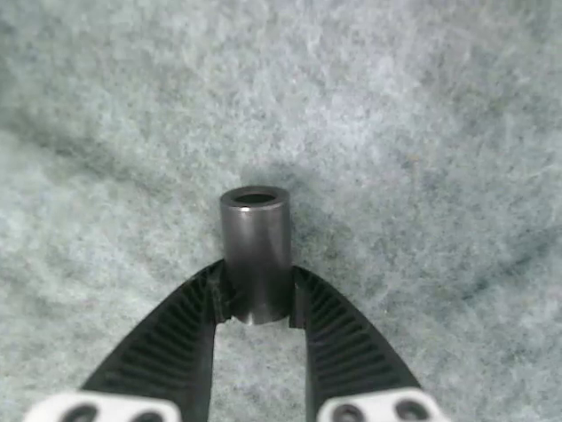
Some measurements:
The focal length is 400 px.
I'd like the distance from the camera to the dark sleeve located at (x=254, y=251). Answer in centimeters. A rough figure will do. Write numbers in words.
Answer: ten centimetres
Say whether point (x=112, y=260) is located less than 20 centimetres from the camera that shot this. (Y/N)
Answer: Y
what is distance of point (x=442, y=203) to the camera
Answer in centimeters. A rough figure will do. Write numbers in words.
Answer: twelve centimetres
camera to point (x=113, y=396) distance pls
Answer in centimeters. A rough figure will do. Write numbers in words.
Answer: seven centimetres
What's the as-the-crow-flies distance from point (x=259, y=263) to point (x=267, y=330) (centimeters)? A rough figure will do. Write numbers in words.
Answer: three centimetres
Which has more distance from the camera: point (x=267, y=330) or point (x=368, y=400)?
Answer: point (x=267, y=330)
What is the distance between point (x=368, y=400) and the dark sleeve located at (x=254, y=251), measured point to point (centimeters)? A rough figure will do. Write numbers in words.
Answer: four centimetres
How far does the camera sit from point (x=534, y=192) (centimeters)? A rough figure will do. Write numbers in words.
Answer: twelve centimetres
